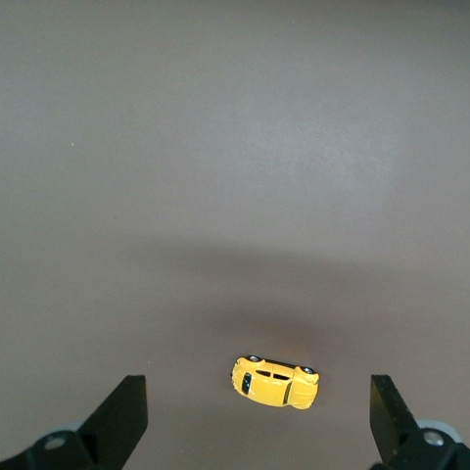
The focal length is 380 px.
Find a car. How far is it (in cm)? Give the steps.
Position in the image: (270, 382)
Endpoints: (231, 374), (316, 392)
Apparent size = sqrt((316 - 231)**2 + (392 - 374)**2) = 87 px
True size ~ 10.5 cm
Distance = focal length * true size / apparent size = 380 * 10.5 / 87 = 45.9 cm
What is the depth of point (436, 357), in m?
0.47
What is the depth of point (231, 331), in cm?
47.1
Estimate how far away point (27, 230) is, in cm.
46.4
